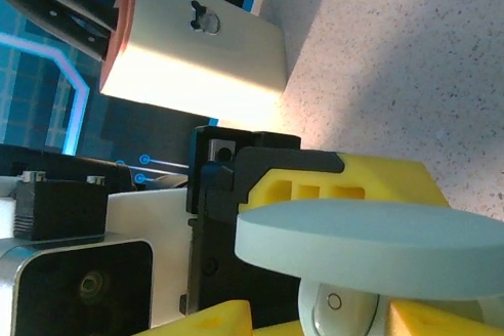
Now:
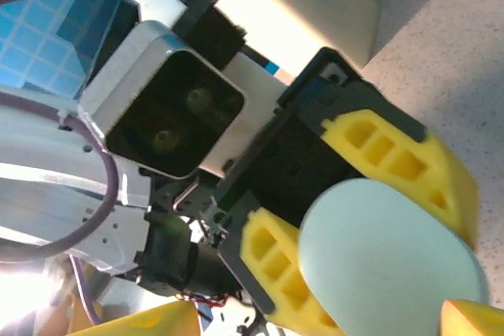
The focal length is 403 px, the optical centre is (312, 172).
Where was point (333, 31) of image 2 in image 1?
[241, 68]
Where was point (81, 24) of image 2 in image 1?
[20, 144]
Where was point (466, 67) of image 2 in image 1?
[364, 56]
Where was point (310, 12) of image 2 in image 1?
[211, 59]
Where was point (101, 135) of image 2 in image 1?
moved
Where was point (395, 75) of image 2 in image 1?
[312, 86]
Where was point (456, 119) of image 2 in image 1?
[370, 107]
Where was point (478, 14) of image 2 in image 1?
[360, 5]
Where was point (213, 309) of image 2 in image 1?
out of view
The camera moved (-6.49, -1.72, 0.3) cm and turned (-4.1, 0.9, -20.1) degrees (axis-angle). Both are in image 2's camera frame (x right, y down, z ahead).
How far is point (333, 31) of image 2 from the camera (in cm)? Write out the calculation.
Same point in image 1: (241, 68)
Lens distortion: small
Without the rotation = (241, 68) rotated by (4.1, -0.9, 20.1) degrees = (279, 17)
Shift in x = 279 - 333 = -54 px
Pixels from centre = 279 - 312 = -33 px
Depth = (focal length * move right - pixels from centre * move ahead) / shift = (403 * (-6.49) - (-33) * 0.3) / (-54) = (-2615.47 - (-9.9)) / (-54) = -2605.57 / (-54) = 48.3 cm
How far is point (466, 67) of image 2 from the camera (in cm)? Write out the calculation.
Same point in image 1: (364, 56)
Lens distortion: small
Without the rotation = (364, 56) rotated by (4.1, -0.9, 20.1) degrees = (401, 50)
Shift in x = 401 - 466 = -65 px
Pixels from centre = 401 - 312 = 89 px
Depth = (focal length * move right - pixels from centre * move ahead) / shift = (403 * (-6.49) - 89 * 0.3) / (-65) = (-2615.47 - 26.7) / (-65) = -2642.17 / (-65) = 40.6 cm
